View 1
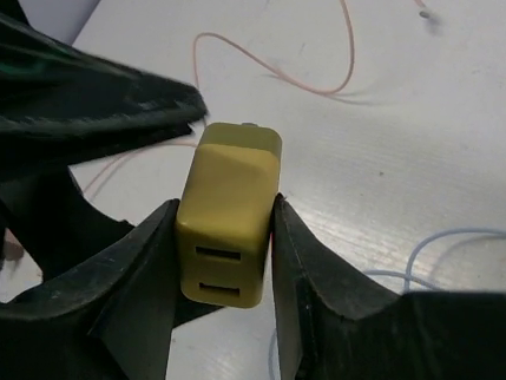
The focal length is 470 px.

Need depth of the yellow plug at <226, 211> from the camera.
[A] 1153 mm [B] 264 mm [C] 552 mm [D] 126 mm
D
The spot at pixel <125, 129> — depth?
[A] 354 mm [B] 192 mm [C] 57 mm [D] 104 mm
D
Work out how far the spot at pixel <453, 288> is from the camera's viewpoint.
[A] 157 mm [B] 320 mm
B
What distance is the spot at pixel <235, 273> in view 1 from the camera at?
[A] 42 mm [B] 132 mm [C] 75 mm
B
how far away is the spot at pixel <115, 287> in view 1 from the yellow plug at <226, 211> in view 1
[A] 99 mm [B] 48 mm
B
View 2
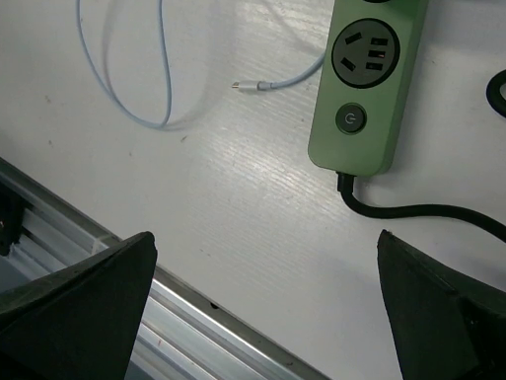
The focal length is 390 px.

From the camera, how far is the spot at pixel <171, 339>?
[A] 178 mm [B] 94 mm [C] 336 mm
C
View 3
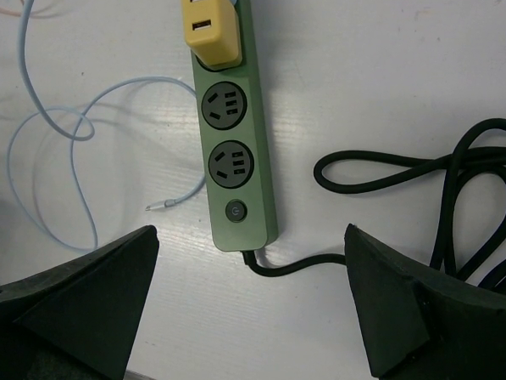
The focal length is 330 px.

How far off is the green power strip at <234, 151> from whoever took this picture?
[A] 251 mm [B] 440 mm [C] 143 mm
A
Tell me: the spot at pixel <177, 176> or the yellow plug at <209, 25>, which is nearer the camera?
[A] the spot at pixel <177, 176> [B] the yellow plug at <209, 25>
B
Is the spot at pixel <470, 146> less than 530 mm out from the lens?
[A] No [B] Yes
B
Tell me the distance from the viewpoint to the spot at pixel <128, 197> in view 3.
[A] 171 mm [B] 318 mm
B
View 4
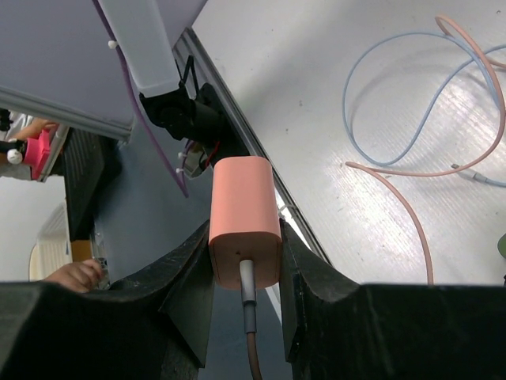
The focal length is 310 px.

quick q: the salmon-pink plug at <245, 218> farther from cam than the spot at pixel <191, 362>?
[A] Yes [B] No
A
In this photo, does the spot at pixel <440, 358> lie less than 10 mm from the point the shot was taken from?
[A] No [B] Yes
A
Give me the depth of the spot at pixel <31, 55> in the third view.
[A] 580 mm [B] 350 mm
B
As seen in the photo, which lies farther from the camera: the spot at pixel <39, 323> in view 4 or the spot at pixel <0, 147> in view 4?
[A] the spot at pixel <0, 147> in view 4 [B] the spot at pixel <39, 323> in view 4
A
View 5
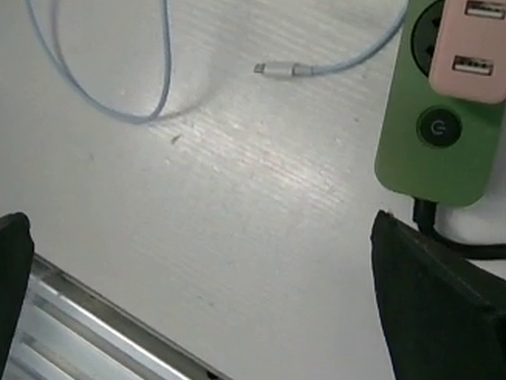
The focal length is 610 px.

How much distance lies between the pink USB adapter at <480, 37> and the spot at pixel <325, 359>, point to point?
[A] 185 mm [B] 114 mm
A
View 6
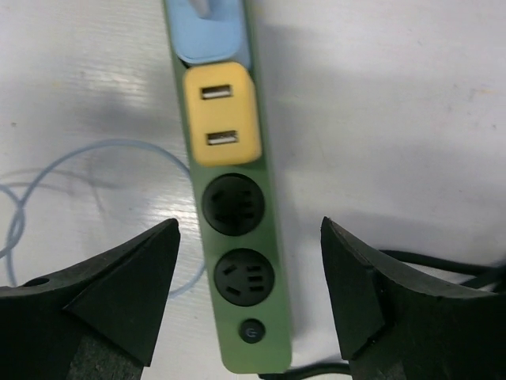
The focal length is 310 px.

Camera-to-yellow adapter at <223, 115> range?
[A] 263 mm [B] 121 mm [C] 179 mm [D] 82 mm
B
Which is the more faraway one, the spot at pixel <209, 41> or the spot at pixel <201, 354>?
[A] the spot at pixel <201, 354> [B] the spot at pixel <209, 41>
A
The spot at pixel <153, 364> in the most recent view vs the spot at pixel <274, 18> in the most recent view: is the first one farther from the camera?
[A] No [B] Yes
B
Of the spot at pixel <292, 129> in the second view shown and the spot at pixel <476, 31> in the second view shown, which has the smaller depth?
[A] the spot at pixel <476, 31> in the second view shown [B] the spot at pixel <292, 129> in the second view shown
A
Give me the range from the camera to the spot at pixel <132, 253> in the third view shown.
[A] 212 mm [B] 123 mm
B
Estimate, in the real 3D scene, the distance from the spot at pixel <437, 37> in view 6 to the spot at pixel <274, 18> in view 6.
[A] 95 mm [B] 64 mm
A
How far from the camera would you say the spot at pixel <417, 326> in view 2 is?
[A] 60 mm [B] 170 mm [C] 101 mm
C
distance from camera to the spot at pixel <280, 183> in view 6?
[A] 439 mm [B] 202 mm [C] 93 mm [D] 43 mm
B
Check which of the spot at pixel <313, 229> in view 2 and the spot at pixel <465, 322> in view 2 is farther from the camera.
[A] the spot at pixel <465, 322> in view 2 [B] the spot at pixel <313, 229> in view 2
B
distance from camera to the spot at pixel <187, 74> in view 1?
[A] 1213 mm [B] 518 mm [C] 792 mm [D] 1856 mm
B
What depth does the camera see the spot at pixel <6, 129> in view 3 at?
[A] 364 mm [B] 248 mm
A
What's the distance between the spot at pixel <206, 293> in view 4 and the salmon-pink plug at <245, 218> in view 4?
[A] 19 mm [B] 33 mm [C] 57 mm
C
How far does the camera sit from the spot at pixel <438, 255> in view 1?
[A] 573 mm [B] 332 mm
B
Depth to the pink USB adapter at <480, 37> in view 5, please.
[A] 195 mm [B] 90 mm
A
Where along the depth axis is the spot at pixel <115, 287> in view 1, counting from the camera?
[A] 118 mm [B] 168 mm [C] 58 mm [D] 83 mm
D
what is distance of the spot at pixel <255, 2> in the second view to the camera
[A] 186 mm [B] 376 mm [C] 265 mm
C
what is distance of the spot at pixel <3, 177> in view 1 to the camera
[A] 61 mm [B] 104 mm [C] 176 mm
B
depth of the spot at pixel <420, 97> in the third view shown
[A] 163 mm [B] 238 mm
B
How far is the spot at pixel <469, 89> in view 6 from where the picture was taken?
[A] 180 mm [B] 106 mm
A
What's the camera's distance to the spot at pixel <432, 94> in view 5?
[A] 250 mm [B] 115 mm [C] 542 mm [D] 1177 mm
A
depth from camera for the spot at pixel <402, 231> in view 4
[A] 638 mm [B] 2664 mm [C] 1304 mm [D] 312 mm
D
